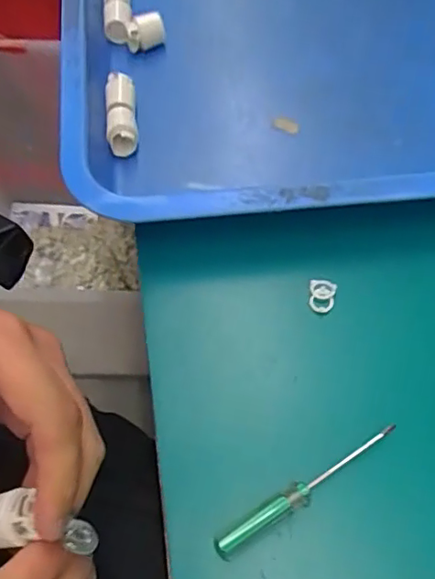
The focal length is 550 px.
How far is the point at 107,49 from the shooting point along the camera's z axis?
46.7cm

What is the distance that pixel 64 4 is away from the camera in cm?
43.9

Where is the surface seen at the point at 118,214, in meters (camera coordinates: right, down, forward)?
(-0.059, -0.041, 0.351)

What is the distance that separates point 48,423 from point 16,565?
0.054 metres

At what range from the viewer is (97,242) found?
1209 mm

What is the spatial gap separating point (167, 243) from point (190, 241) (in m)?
0.015

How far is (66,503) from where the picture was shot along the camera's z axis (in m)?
0.188

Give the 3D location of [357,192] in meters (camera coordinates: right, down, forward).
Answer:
(0.084, -0.054, 0.348)

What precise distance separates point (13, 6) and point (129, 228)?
15.61 inches

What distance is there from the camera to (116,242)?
1175 mm

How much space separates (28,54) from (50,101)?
7.7cm

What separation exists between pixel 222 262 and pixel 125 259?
78.2 centimetres

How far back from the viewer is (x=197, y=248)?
1.281 ft

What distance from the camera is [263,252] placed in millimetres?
393

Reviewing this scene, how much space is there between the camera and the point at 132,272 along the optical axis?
1.142 m

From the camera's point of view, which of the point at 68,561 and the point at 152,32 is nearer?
the point at 68,561

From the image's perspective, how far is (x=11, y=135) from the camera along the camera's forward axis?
43.61 inches

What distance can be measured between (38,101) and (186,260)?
0.789 m

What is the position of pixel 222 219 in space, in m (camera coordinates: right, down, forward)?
(0.003, -0.042, 0.387)
